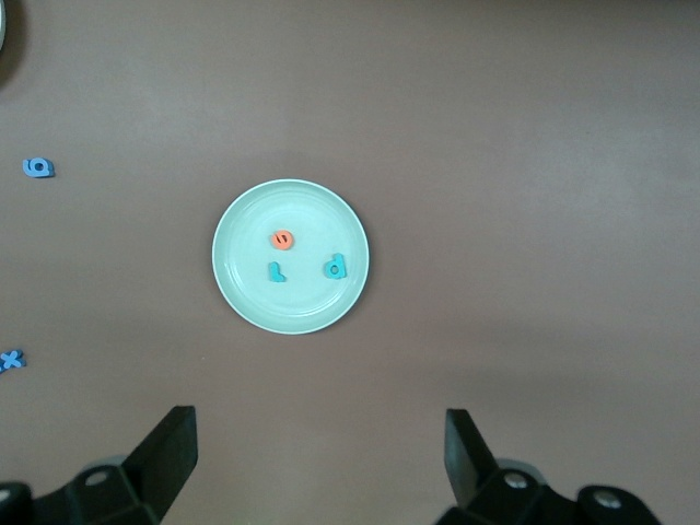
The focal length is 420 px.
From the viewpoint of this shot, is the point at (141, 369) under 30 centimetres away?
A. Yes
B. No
B
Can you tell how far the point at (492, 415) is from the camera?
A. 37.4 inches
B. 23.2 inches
B
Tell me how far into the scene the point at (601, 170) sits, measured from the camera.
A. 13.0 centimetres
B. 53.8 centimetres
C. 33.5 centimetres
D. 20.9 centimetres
B
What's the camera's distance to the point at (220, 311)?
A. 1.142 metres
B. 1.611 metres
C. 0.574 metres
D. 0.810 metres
C
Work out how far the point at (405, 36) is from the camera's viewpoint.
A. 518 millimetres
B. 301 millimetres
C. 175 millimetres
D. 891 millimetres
A
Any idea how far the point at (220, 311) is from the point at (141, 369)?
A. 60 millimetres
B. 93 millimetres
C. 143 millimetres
C
